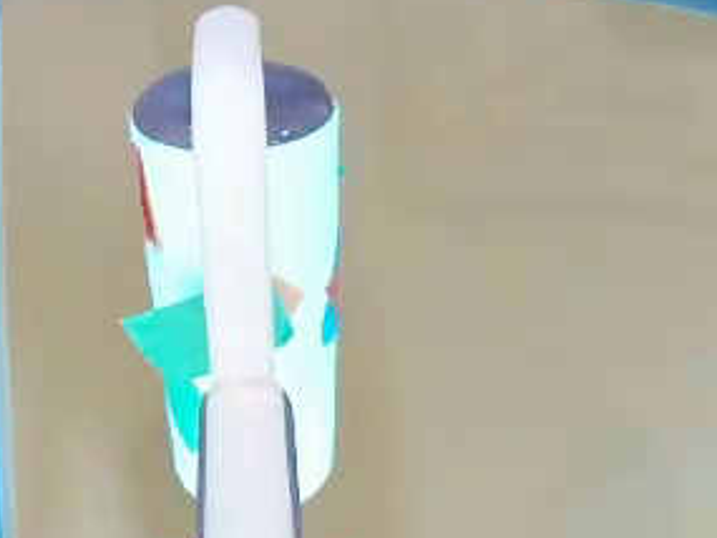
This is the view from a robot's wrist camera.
Checking: how far is the table at (645, 373) from my camera right now?
Around 493 mm.

Checking: how far is the lint roller at (237, 250) from my camera right now?
Roughly 141 mm.

How distant is the table at (645, 373) from point (426, 111)?
roughly 190 mm

need distance the lint roller at (237, 250) to point (685, 219)
About 396 mm apart.

